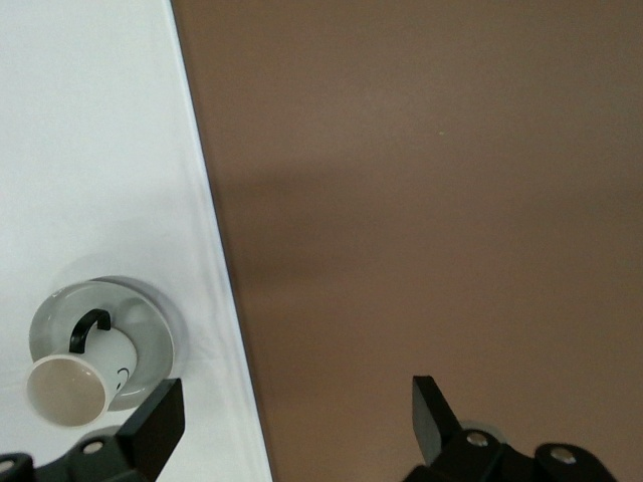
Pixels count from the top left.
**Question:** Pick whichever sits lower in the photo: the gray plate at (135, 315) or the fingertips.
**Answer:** The fingertips

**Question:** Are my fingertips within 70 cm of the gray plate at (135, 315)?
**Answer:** Yep

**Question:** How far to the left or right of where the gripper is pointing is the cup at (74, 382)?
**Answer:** Left 0.272 m

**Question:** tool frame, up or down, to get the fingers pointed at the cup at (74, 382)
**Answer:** Down

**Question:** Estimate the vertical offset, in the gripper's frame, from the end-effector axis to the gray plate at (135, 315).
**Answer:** Down 0.075 m

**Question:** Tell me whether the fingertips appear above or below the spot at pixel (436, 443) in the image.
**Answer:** Above

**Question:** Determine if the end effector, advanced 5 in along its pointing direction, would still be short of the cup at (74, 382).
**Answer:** Yep

